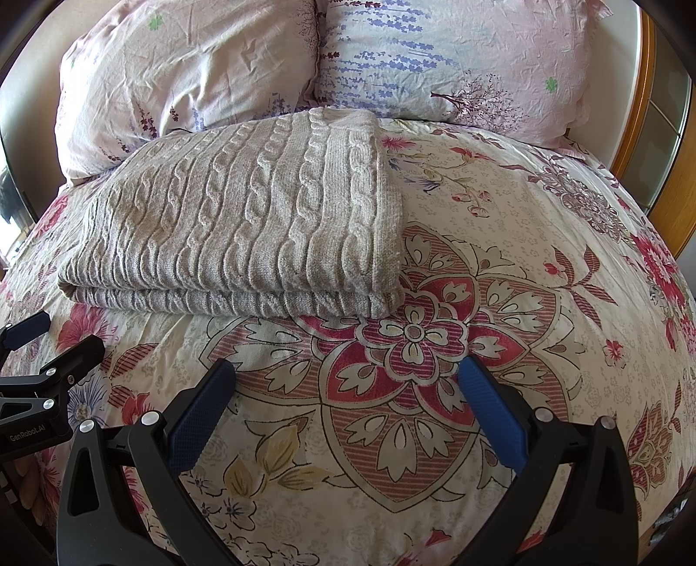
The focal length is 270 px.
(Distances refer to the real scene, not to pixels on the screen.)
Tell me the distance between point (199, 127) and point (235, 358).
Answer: 32.6 centimetres
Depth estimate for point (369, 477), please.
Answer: 8.3 centimetres
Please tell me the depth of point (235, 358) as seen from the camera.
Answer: 11.4 centimetres
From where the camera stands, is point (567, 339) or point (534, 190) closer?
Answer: Point (567, 339)
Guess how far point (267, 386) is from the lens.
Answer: 10.7 centimetres
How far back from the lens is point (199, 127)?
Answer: 27.6 centimetres
